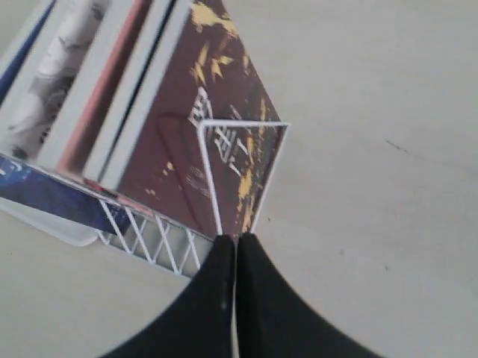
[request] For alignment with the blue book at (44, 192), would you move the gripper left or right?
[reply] Left
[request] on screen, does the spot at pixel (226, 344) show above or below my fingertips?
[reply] Below
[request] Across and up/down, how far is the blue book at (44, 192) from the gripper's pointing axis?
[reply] Left: 5.6 inches, down: 1.8 inches
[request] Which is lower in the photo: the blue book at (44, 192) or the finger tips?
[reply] The finger tips
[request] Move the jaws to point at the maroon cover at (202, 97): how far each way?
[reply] Left: 0.8 inches, up: 1.1 inches
